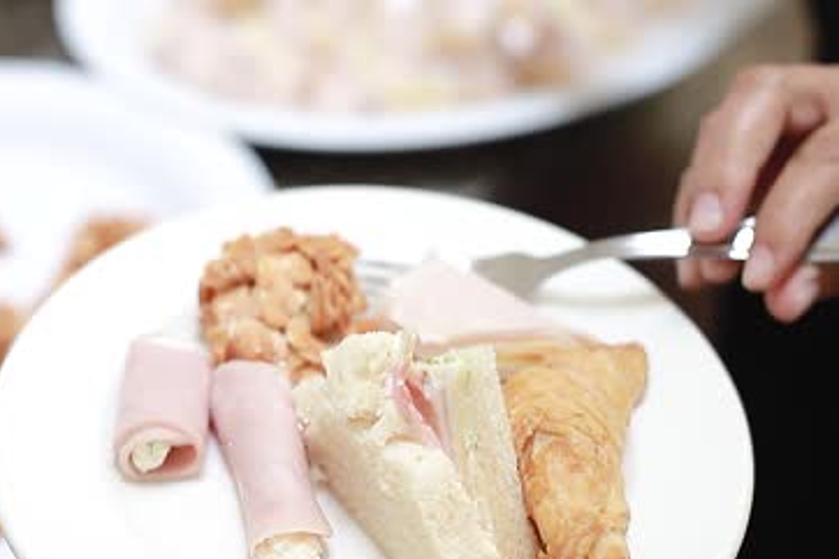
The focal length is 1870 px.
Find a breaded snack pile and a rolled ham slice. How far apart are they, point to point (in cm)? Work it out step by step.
Breaded snack pile: at (279, 300), depth: about 63.3 cm
Rolled ham slice: at (267, 467), depth: about 58.9 cm
Difference across the image: about 5.3 cm
Depth difference = 63.3 - 58.9 = 4.4 cm
Straight-line distance = sqrt(difference across the image^2 + depth difference^2) = sqrt(5.3^2 + 4.4^2) = 6.9 cm
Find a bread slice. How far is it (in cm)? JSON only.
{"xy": [485, 451], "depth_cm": 58.4}
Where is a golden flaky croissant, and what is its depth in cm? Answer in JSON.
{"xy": [578, 465], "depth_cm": 57.6}
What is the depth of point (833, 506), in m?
0.84
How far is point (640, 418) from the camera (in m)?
0.62
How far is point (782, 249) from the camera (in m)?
0.66
